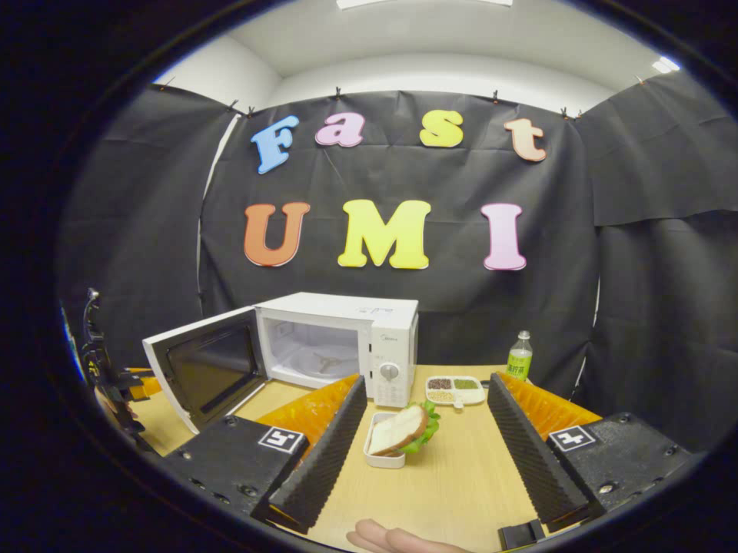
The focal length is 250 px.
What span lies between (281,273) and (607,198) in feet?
4.655

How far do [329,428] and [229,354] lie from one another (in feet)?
1.807

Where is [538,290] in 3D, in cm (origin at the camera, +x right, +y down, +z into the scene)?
(64.9, 6.2, 78.6)

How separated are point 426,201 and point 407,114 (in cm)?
54.6

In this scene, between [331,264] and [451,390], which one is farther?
[331,264]

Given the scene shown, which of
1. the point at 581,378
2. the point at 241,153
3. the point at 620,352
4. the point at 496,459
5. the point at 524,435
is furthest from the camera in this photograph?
the point at 241,153

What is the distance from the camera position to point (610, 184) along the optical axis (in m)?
0.561

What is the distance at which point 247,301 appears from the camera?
3.205 ft

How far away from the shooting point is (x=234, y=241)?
95.4 centimetres

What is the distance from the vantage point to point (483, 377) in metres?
0.671

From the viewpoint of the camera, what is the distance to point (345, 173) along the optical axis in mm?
969

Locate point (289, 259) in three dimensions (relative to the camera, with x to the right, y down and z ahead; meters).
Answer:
(-0.336, -0.077, 0.992)

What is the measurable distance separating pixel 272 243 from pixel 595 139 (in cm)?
157.8

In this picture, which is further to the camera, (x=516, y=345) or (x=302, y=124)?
(x=302, y=124)

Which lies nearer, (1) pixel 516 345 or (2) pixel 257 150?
(1) pixel 516 345

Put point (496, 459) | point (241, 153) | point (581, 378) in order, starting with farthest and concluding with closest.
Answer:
point (241, 153) > point (581, 378) > point (496, 459)

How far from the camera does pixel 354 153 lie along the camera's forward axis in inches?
37.73

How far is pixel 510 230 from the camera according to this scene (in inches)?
32.12

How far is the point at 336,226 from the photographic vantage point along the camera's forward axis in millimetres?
970

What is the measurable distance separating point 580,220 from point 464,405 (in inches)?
36.85

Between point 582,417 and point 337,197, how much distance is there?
3.404 ft

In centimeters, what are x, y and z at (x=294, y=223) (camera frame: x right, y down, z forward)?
(-31.7, -24.9, 97.8)

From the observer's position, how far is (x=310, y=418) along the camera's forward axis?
0.317 feet
